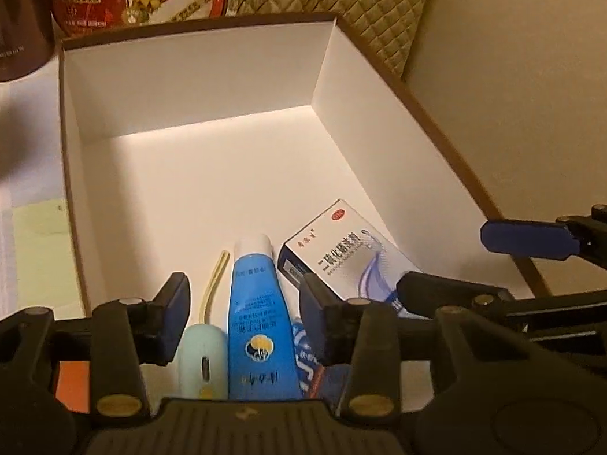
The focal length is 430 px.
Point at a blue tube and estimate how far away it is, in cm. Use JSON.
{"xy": [262, 365], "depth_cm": 25.0}
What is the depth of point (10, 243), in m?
0.312
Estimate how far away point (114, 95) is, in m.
0.353
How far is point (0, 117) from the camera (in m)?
0.394
